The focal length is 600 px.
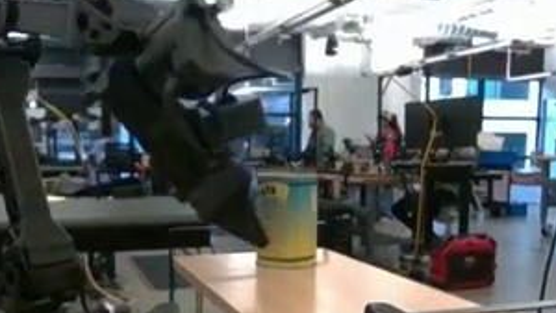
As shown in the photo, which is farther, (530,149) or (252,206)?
(530,149)

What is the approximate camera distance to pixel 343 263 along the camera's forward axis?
676 millimetres

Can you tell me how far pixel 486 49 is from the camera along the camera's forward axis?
17.579 ft

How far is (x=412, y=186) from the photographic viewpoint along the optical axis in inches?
186.00

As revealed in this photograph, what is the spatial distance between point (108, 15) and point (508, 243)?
511.7 cm

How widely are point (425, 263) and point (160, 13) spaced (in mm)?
4227

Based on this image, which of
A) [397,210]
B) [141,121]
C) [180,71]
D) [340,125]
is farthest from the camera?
[340,125]

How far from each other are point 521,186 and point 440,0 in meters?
1.747

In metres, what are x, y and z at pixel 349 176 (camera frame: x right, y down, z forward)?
(0.554, 0.174, 4.847)

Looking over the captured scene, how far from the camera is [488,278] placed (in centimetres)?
437.1

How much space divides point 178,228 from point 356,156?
4.021m

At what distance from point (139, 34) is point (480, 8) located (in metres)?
5.371

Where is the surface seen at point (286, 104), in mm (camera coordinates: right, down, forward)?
(55, -416, 5076)

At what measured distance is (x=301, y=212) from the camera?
2.127 ft

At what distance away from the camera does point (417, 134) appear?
482.6 centimetres

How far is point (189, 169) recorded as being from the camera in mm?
531

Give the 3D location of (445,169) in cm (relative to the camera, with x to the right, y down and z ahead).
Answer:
(124.5, 11.1, 464.3)

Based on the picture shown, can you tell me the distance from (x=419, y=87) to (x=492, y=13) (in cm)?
89.0

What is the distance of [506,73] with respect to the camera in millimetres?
5395

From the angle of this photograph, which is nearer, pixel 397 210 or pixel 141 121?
pixel 141 121

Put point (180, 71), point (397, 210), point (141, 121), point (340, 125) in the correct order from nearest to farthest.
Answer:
point (180, 71) < point (141, 121) < point (397, 210) < point (340, 125)

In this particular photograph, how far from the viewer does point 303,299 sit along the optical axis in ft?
1.666

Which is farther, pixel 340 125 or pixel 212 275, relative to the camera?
pixel 340 125
